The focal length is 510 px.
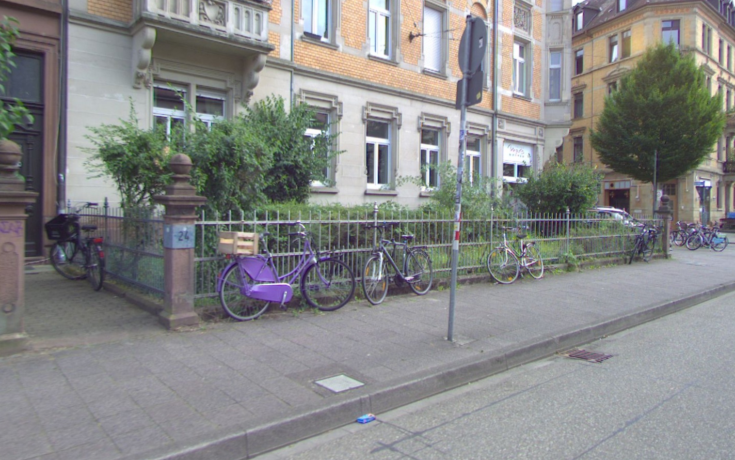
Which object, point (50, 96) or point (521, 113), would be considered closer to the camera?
point (50, 96)

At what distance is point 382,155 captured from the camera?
17.5 m

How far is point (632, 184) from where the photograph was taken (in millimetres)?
37899

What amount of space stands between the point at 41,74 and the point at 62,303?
19.1 feet

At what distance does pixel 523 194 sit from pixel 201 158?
521 inches

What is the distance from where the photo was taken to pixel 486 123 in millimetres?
19462

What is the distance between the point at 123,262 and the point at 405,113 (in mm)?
11196

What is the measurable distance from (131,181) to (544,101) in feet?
60.7

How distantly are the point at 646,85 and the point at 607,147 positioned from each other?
3308 mm

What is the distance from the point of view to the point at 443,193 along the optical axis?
9775 mm

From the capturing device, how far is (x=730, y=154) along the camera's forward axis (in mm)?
40841

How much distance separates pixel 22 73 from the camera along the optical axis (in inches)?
494

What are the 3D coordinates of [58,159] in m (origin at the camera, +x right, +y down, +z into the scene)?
(-6.21, -1.36, 10.05)

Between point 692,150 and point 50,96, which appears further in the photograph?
point 692,150

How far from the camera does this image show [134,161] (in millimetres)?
7701

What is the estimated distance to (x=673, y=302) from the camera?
8.58 m

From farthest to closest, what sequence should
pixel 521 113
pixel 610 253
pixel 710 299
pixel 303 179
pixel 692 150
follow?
pixel 692 150 > pixel 521 113 > pixel 610 253 > pixel 303 179 > pixel 710 299

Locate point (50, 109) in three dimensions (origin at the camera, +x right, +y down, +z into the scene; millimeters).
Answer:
(-6285, -2289, 9880)

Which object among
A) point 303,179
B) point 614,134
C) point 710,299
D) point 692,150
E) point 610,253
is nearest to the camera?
point 710,299

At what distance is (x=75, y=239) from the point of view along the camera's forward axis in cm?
788

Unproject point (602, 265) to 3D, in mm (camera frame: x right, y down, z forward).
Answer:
(5637, 813, 12512)

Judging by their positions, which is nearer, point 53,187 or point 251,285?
point 251,285

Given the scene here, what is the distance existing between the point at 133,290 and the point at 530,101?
1849cm
